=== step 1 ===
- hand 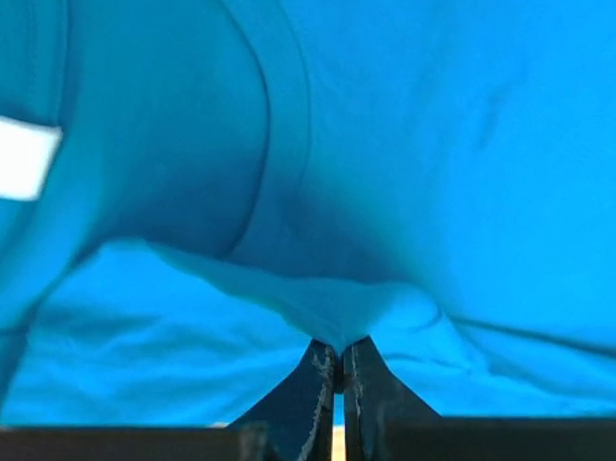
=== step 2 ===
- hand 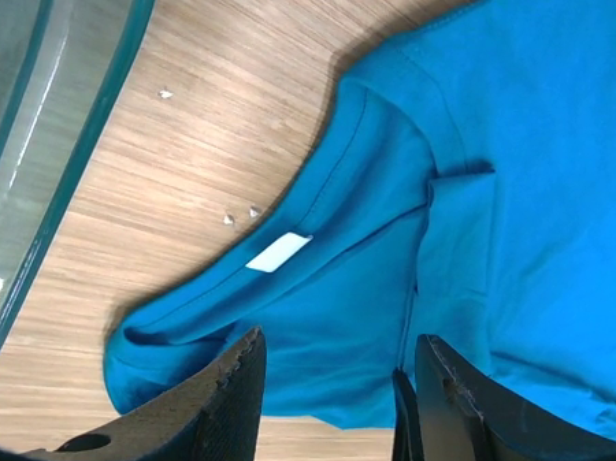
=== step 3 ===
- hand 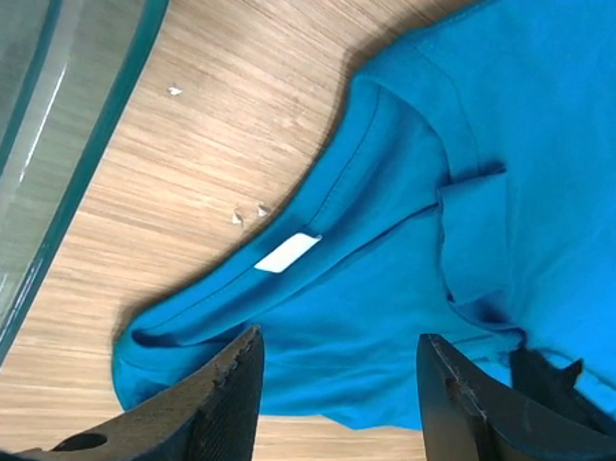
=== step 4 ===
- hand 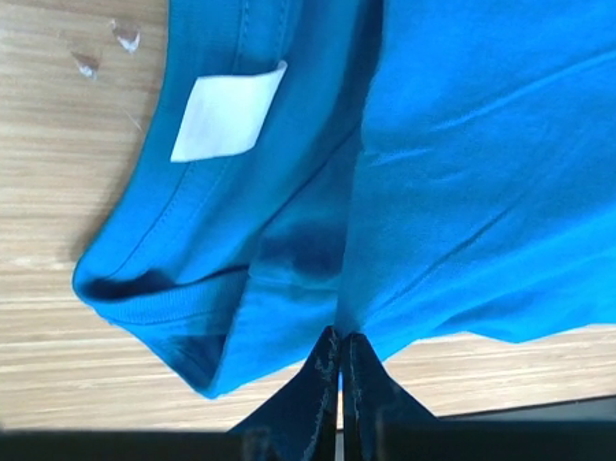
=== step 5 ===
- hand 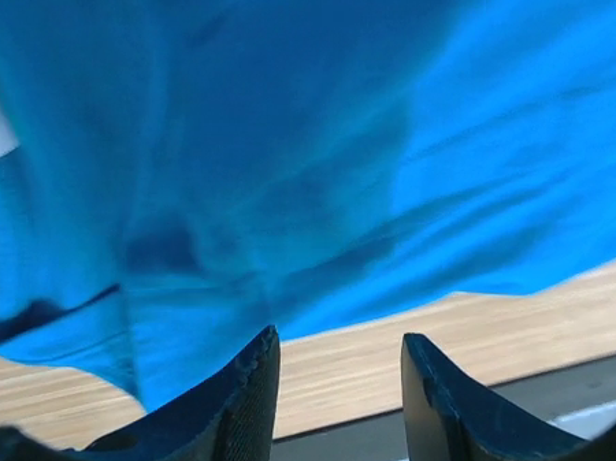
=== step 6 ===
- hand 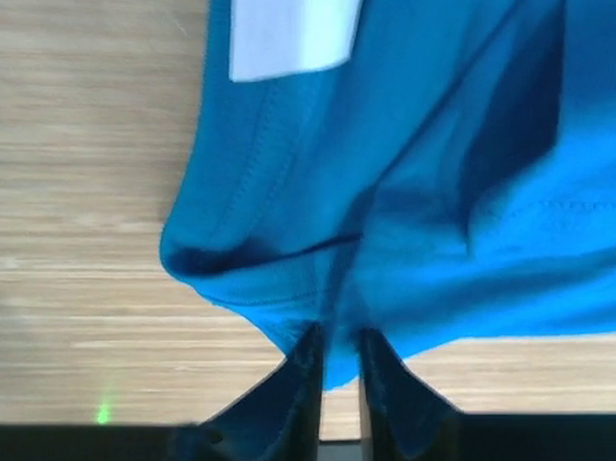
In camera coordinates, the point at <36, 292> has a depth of 17 cm.
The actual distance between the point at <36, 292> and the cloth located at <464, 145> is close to 13 cm.
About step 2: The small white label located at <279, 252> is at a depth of 24 cm.
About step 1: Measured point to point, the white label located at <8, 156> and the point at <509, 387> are 30 cm apart.
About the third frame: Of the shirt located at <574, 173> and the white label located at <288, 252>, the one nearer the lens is the white label.
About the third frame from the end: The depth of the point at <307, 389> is 10 cm.
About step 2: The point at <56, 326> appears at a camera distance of 24 cm.
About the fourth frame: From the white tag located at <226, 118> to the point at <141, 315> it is 8 cm.
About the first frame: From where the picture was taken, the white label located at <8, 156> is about 18 cm away.
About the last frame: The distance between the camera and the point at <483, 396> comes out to 24 cm.
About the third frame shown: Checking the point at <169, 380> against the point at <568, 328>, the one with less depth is the point at <169, 380>.
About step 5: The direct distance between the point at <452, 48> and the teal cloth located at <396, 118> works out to 2 cm.
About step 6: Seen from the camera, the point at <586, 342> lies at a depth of 20 cm.
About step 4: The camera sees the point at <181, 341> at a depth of 20 cm.
